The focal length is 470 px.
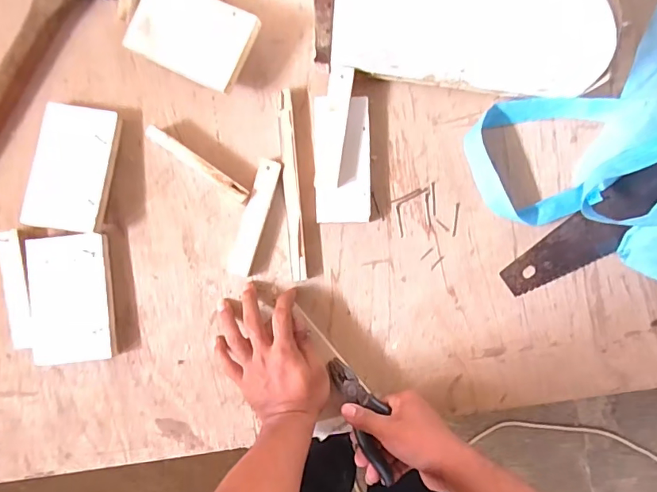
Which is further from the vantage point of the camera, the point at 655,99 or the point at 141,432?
the point at 141,432

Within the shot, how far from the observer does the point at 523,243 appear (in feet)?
1.872

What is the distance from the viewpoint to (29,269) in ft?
1.786

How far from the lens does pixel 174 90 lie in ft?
1.882

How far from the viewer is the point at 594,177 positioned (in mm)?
526

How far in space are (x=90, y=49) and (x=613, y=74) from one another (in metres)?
0.644

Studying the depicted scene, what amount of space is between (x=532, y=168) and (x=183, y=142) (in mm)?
429

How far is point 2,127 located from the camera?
55.9 cm

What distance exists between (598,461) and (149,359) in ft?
4.130

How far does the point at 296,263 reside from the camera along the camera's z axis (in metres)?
0.563

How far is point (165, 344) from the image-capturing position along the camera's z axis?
568 millimetres

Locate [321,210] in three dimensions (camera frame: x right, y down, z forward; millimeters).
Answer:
(-8, -42, 556)

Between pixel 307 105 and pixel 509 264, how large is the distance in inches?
12.45

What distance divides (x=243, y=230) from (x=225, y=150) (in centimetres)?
10.3

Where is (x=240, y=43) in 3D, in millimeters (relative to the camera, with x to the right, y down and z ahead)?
(-101, -232, 534)

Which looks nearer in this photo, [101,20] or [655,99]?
[655,99]

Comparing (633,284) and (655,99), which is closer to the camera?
(655,99)

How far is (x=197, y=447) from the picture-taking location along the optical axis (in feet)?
1.849

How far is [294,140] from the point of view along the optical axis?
570mm

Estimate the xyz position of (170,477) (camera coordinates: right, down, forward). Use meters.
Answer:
(-0.416, 0.607, 1.227)

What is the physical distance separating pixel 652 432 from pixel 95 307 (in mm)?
1388
